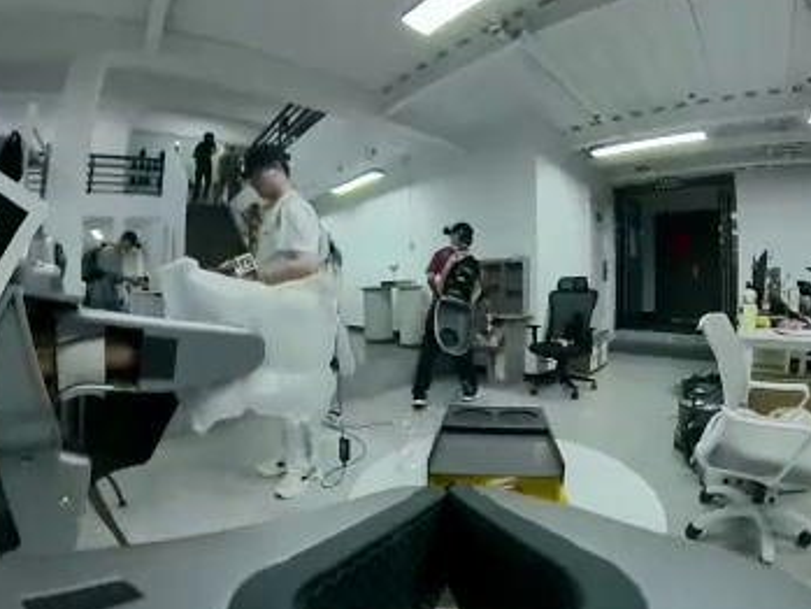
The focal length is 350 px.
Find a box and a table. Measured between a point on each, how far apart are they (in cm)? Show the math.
Box: pixel (496, 456), depth ~ 52.6 cm
Table: pixel (623, 493), depth ~ 51.4 cm
Difference across the image ~ 23.1 cm
Depth difference = 52.6 - 51.4 = 1.2 cm
Straight-line distance = sqrt(difference across the image**2 + depth difference**2) = sqrt(23.1**2 + 1.2**2) = 23.1 cm
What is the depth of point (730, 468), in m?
0.953
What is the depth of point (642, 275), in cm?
460.8
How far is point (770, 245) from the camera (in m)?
3.505
